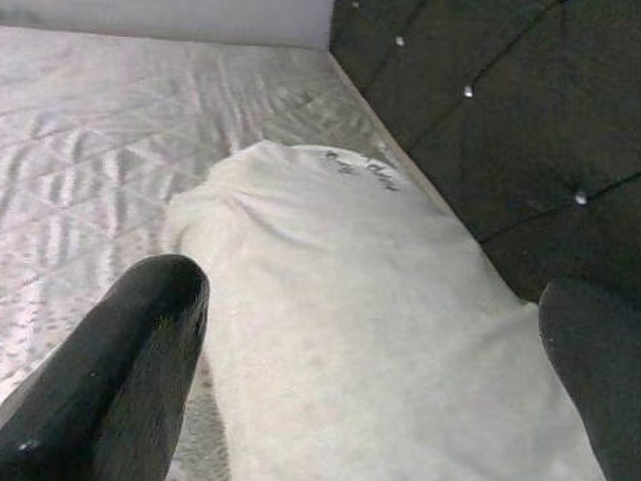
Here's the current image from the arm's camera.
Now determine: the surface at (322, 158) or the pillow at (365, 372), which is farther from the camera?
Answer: surface at (322, 158)
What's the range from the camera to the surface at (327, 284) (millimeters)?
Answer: 454
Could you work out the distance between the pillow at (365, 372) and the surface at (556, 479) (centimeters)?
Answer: 14.0
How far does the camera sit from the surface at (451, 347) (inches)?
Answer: 16.3
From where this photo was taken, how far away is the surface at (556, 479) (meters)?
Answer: 0.336
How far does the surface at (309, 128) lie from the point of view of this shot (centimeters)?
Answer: 106.1
